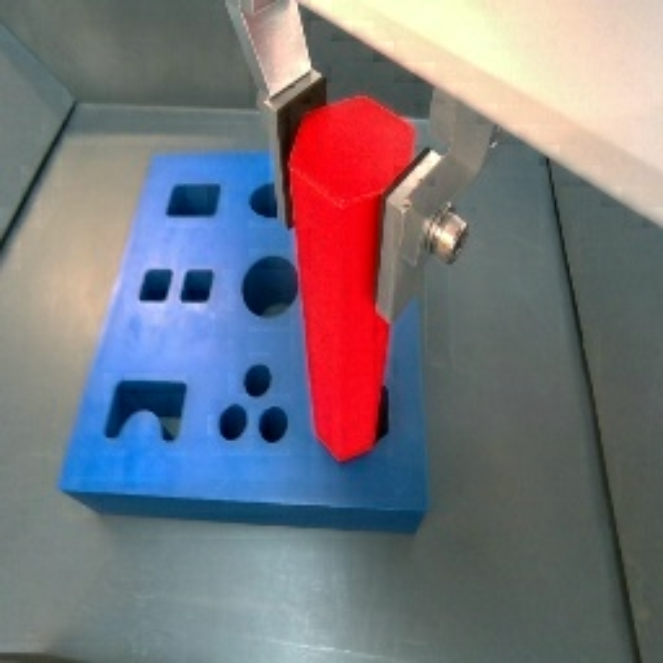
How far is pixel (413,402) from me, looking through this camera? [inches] 10.3 in
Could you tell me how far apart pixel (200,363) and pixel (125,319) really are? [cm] 6.8 cm
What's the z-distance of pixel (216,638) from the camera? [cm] 25.8 cm
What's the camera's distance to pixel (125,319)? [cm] 29.8 cm
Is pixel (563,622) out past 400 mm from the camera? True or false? false
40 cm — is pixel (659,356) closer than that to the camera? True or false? true
